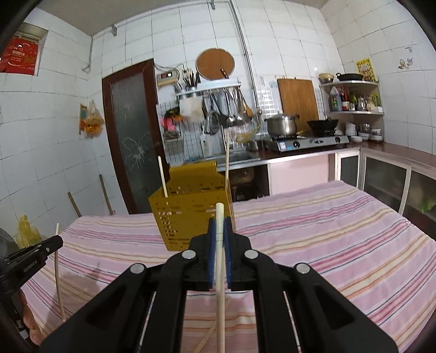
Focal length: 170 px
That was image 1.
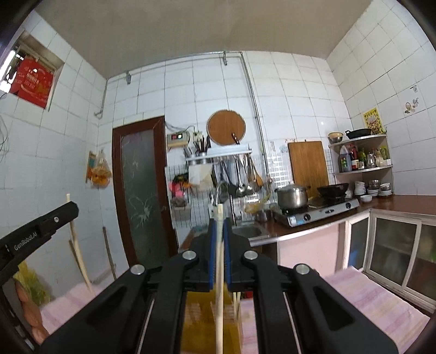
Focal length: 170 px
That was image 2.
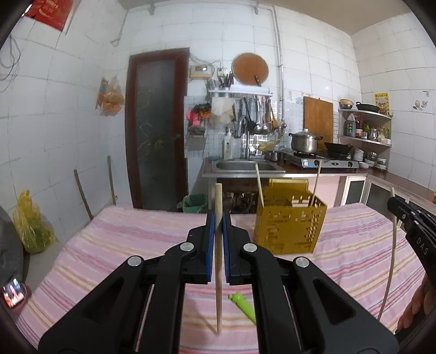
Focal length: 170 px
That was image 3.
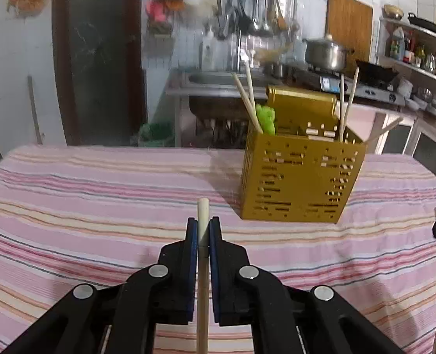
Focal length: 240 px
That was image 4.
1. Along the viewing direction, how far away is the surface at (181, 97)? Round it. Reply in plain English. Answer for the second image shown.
The z-distance from the camera to the surface at (181, 97) is 161 cm.
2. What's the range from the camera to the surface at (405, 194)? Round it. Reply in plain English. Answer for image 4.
From the lens, the surface at (405, 194) is about 39 cm away.
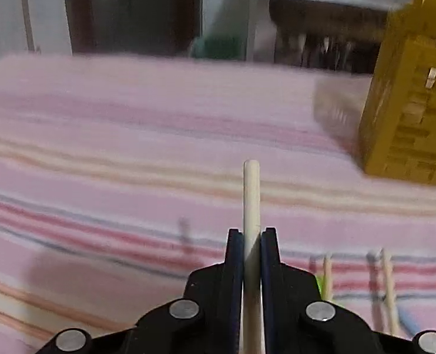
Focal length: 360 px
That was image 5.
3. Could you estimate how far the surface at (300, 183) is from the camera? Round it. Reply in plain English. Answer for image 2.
Along the camera's viewing axis, the surface at (300, 183) is 152 cm out.
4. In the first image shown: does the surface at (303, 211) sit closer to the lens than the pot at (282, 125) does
Yes
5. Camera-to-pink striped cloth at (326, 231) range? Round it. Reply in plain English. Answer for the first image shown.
The pink striped cloth at (326, 231) sits 29 cm from the camera.
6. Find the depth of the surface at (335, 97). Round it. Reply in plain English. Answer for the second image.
Seen from the camera, the surface at (335, 97) lies at a depth of 163 cm.
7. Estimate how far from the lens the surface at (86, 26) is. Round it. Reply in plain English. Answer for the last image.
Measured from the camera, the surface at (86, 26) is 157 cm away.
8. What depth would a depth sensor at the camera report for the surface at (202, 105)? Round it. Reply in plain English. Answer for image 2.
The distance from the camera to the surface at (202, 105) comes out to 160 cm.
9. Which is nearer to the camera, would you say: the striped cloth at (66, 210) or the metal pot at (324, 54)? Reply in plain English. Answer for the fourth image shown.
Of the striped cloth at (66, 210) and the metal pot at (324, 54), the shallower in depth is the striped cloth.
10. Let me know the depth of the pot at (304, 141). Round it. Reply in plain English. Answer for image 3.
Seen from the camera, the pot at (304, 141) lies at a depth of 123 cm.
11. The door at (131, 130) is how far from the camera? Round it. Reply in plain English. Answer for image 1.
From where the picture was taken, the door at (131, 130) is about 153 cm away.
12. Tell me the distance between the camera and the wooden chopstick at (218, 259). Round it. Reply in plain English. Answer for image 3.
The wooden chopstick at (218, 259) sits 11 cm from the camera.
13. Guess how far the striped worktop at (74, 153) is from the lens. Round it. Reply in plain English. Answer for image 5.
The range from the camera to the striped worktop at (74, 153) is 31 cm.
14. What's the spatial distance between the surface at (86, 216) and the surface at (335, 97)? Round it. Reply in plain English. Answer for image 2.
The Euclidean distance from the surface at (86, 216) to the surface at (335, 97) measures 327 cm.
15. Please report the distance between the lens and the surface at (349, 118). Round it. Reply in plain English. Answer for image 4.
The z-distance from the camera to the surface at (349, 118) is 116 cm.
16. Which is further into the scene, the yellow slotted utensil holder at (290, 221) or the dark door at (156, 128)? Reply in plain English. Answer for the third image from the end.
Of the pair the yellow slotted utensil holder at (290, 221) and the dark door at (156, 128), the one farther out is the dark door.
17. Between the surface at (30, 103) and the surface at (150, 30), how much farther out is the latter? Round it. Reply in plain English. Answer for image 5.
From the camera, the surface at (150, 30) is more distant than the surface at (30, 103) by 121 cm.
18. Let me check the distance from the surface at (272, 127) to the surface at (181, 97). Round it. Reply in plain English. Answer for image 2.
A string stretched from the surface at (272, 127) to the surface at (181, 97) would measure 101 cm.
